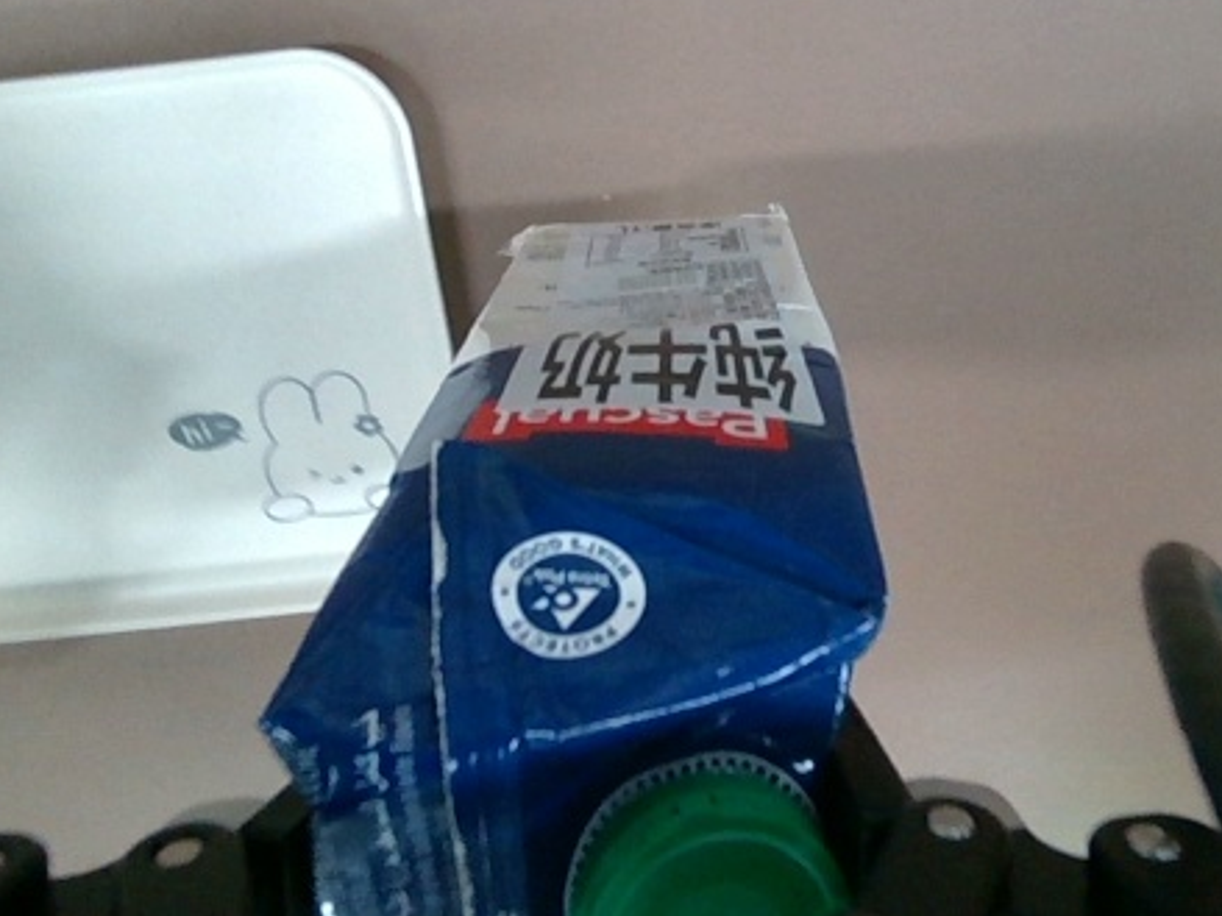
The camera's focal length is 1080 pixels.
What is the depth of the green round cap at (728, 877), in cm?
11.3
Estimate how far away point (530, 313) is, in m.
0.217
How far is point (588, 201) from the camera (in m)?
0.391
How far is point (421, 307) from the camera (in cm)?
39.6
